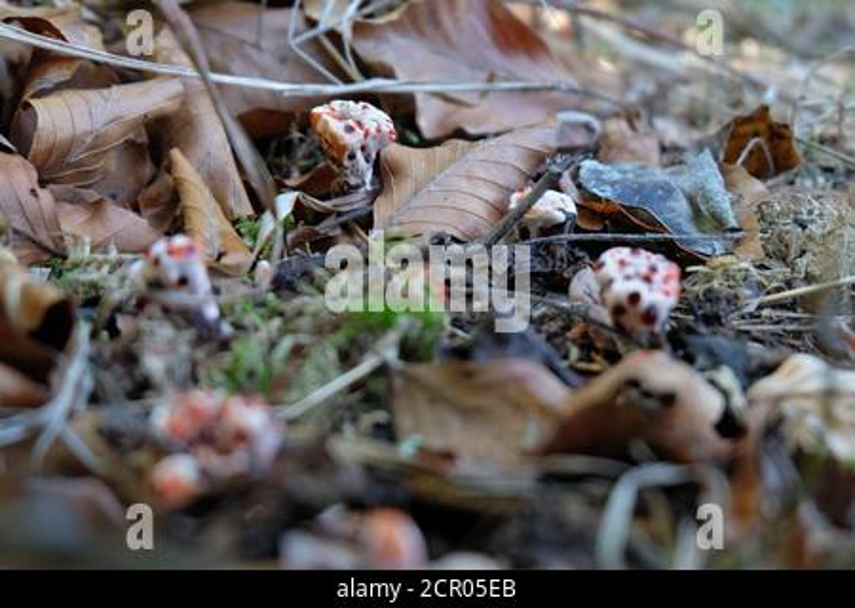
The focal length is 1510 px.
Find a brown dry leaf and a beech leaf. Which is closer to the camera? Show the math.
Brown dry leaf: pixel (646, 411), depth: about 37.8 cm
Beech leaf: pixel (458, 183), depth: about 48.9 cm
Depths: 37.8 < 48.9
Answer: brown dry leaf
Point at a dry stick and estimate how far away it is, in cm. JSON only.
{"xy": [633, 238], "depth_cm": 47.0}
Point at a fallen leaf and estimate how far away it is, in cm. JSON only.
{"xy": [202, 135], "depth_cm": 50.7}
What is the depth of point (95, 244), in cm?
46.1
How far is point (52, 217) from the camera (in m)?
0.459
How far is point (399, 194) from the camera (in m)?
0.486
